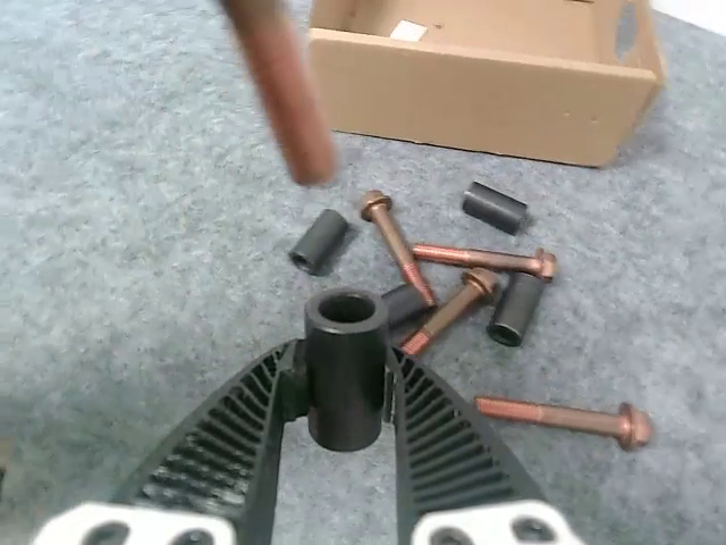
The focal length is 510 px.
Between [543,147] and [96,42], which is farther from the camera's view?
[96,42]

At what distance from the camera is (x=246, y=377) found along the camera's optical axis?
114 millimetres

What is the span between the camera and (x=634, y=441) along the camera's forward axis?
0.221 metres

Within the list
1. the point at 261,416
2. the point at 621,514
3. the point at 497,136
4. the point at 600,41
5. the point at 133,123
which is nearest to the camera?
the point at 261,416

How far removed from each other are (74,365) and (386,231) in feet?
0.551

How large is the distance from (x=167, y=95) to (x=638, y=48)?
30.1 centimetres

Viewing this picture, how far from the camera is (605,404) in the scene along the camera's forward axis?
243 mm

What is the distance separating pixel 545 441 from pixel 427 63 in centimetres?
19.6

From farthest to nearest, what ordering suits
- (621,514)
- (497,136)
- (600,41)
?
1. (600,41)
2. (497,136)
3. (621,514)

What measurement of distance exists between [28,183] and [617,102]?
0.338 meters

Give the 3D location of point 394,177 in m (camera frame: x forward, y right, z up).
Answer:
(0.314, 0.012, 0.058)

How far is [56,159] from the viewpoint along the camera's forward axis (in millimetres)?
316

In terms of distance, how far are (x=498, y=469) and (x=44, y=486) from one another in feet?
0.706

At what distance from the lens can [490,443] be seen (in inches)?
3.69

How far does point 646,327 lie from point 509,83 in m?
0.145

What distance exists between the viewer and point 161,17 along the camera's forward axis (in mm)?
394

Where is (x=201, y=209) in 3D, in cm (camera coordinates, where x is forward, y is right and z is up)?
(29.8, -10.0, 3.7)

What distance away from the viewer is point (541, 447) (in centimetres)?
23.2

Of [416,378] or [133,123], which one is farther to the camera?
[133,123]

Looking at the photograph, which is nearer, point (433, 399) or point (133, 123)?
point (433, 399)

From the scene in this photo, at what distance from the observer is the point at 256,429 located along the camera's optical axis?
0.100 meters

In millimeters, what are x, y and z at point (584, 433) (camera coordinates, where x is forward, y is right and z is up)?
(235, 97, -73)

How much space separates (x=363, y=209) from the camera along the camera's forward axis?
0.932 feet
